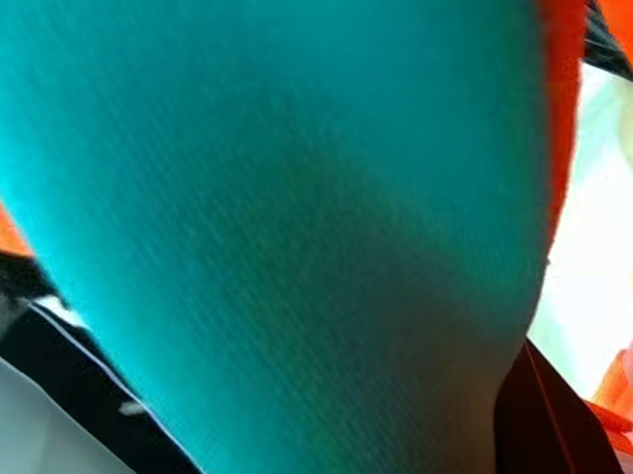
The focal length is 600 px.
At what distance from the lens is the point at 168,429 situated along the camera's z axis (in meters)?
0.058

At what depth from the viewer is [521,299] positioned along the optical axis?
0.203ft

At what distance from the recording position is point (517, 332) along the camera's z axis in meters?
0.063

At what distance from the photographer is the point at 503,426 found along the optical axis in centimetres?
6.4
